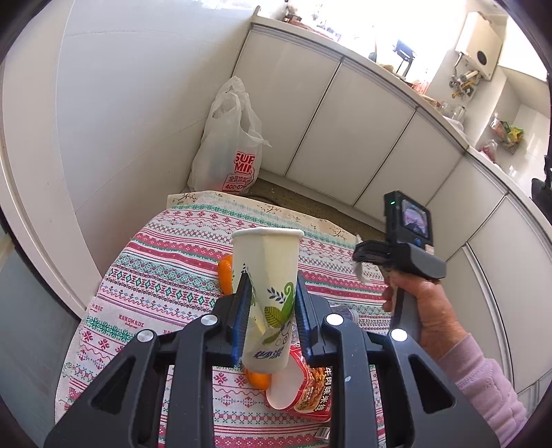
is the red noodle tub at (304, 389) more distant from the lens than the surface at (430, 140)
no

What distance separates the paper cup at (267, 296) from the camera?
approximately 10 cm

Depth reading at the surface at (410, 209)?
approximately 24 cm

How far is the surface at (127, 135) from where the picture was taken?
approximately 33 cm

